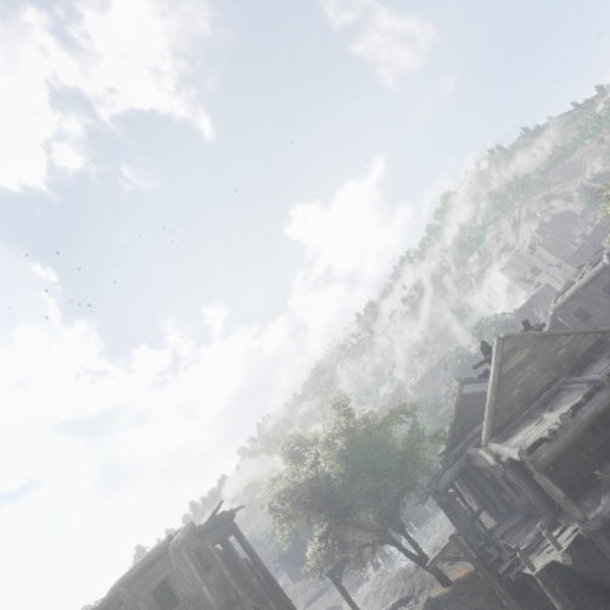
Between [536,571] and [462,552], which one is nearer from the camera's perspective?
[536,571]

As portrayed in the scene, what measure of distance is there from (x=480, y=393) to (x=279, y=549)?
45435 mm

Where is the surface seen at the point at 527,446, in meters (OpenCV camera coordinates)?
(8.50, 5.35, 16.00)

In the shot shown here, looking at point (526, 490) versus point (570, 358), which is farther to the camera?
point (570, 358)

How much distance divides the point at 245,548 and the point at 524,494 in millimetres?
13506

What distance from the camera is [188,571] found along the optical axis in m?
14.9

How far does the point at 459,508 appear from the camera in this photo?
2112 cm

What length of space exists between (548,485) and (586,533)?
159cm

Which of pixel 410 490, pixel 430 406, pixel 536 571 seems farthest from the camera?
pixel 430 406

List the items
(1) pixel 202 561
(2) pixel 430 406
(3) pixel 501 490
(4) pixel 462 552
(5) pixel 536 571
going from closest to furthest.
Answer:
(5) pixel 536 571 < (4) pixel 462 552 < (1) pixel 202 561 < (3) pixel 501 490 < (2) pixel 430 406

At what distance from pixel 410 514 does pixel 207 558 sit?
160ft

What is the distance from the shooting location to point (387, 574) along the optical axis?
112ft

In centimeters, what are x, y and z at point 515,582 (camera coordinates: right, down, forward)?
(958, 1264, 1953)

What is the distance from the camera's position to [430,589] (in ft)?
94.1

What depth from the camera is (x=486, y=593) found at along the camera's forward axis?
2202 centimetres

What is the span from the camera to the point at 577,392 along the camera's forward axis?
55.4 ft

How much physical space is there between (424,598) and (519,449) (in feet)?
61.8

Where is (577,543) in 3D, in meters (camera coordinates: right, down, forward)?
(10.05, 8.77, 15.83)

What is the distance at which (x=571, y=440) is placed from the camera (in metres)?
15.6

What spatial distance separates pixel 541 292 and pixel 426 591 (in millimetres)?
56820

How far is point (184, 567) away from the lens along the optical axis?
1494 centimetres

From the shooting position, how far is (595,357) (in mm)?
18465
